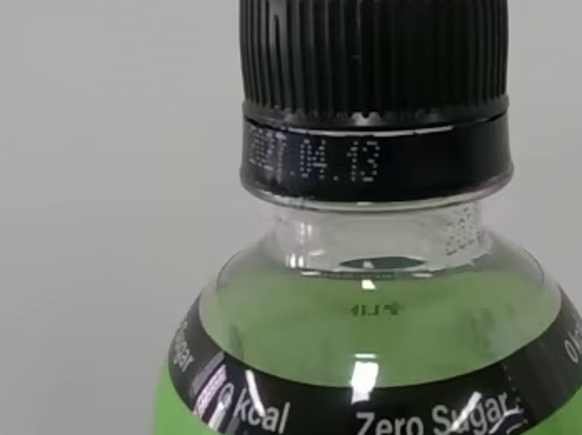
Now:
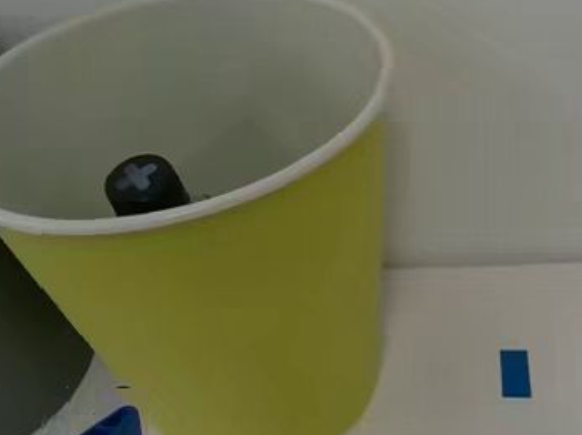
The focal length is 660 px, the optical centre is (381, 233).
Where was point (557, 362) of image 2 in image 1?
out of view
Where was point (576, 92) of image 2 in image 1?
out of view
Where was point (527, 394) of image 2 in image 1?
out of view
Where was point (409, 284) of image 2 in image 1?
out of view
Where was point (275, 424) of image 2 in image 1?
out of view
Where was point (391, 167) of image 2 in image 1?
out of view
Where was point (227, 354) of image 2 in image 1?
out of view
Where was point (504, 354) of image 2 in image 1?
out of view
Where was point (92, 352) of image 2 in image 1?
out of view
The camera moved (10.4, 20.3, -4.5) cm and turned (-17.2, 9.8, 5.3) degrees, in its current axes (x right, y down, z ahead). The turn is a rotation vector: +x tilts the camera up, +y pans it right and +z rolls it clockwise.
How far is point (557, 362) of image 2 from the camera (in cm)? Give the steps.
Match in image 1: out of view, so can't triangulate
Depth ≈ 44.5 cm
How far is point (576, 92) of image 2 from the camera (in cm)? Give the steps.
Match in image 1: out of view, so can't triangulate
Depth ≈ 41.0 cm
